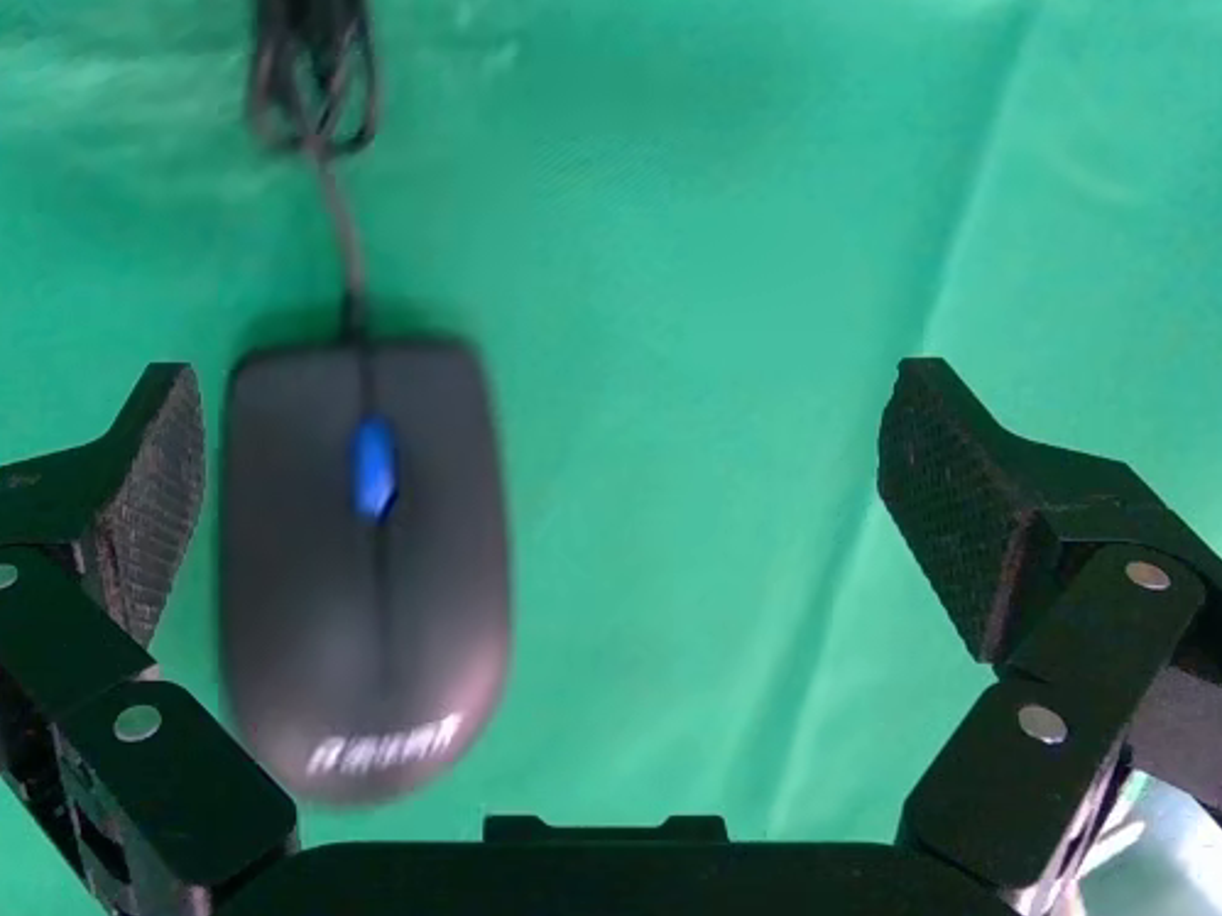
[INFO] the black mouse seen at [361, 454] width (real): 54 mm
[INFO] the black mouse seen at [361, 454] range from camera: 187 mm
